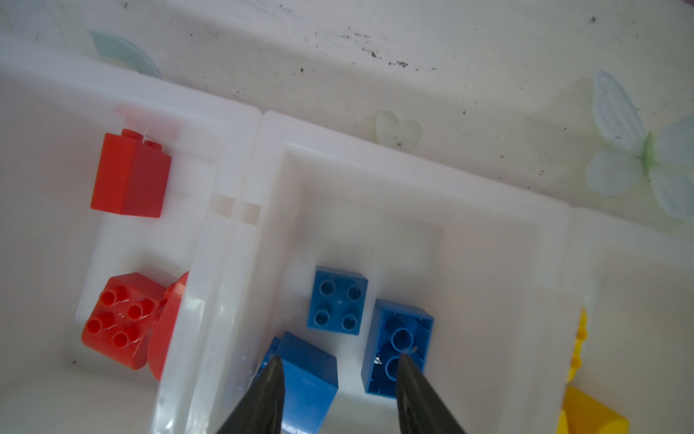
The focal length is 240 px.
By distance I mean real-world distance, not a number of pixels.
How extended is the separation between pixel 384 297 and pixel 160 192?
16.5 cm

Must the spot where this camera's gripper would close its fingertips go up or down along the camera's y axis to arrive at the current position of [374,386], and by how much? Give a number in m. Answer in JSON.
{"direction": "down", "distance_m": 0.037}

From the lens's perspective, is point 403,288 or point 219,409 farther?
point 403,288

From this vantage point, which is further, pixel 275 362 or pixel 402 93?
pixel 402 93

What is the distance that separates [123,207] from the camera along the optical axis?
13.5 cm

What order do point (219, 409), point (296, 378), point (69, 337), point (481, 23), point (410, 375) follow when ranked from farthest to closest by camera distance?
point (481, 23)
point (69, 337)
point (296, 378)
point (219, 409)
point (410, 375)

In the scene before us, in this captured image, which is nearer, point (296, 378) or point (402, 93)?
point (296, 378)

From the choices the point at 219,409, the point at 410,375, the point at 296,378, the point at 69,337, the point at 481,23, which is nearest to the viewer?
the point at 410,375

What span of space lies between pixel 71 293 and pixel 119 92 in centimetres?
14.5

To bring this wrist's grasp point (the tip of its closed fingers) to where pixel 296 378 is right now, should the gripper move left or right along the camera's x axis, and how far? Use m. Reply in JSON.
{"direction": "left", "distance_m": 0.025}

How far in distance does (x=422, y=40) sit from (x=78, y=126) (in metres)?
0.234

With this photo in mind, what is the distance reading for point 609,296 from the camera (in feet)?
0.520

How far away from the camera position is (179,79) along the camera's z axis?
170 mm

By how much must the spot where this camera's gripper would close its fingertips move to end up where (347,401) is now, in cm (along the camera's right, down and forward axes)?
(0.4, 6.4, 7.4)

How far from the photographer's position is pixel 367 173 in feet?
0.331

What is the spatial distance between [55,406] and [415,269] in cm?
22.2

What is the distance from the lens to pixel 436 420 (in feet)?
0.207

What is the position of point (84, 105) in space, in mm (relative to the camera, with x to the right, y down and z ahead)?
(-112, -49, 106)

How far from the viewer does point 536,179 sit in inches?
7.26

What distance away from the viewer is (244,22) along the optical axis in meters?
0.173

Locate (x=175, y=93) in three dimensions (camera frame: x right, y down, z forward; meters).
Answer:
(-0.065, -0.049, 0.096)

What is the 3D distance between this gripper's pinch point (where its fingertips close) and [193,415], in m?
0.062

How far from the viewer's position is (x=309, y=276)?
0.545ft

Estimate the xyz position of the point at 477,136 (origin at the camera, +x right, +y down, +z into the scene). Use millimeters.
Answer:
(103, -62, 182)

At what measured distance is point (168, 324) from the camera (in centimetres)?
13.6

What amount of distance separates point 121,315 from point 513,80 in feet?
0.994

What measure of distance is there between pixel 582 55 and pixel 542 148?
0.252 feet
